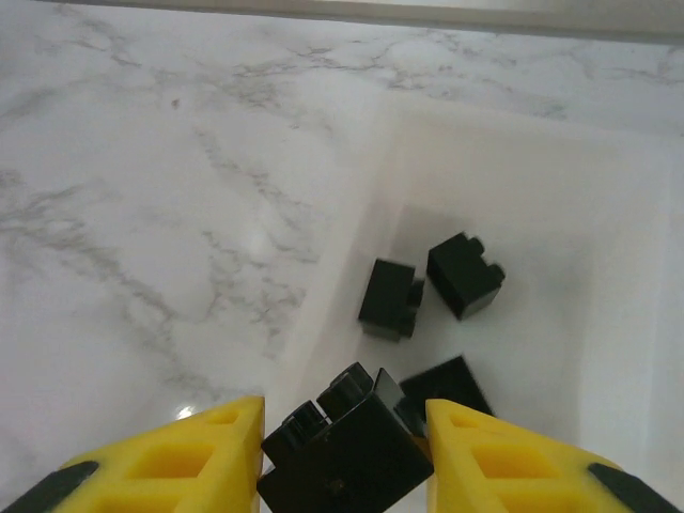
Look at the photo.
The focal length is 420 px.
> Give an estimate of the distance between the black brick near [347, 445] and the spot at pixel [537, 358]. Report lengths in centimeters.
I'd say 14.8 cm.
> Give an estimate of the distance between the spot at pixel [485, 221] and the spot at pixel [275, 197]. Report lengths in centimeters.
I'd say 12.5 cm.
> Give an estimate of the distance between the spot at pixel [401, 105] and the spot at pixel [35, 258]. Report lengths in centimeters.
I'd say 25.7 cm.
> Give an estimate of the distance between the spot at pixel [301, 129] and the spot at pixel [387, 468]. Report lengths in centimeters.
I'd say 23.3 cm.
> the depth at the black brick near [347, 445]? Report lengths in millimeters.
Estimated at 88 mm.
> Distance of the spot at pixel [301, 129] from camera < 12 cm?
No
